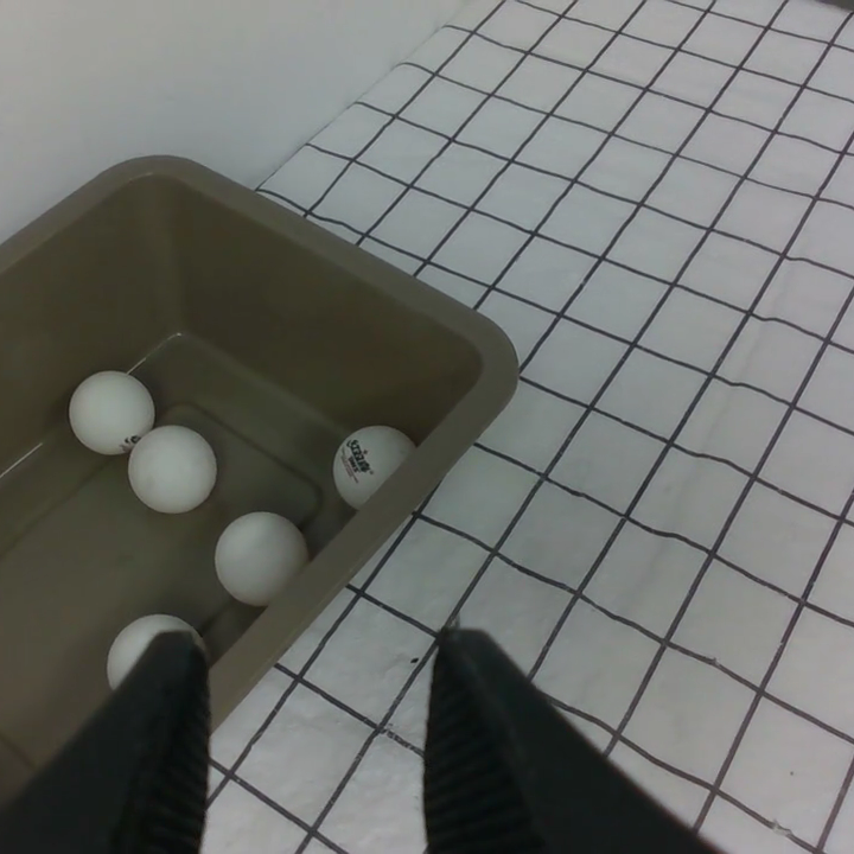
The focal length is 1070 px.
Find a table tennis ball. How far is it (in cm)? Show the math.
Pixel: (112, 410)
Endpoints: (80, 442), (139, 382)
Size in pixels = √((139 - 80)² + (442 - 382)²) = 84 px
Physical size ≈ 3.9 cm
Depth = focal length × physical size / size in pixels = 1070 × 3.9 / 84 = 49.7 cm
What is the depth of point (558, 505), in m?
0.49
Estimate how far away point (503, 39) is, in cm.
70.3
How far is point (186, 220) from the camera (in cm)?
51.6
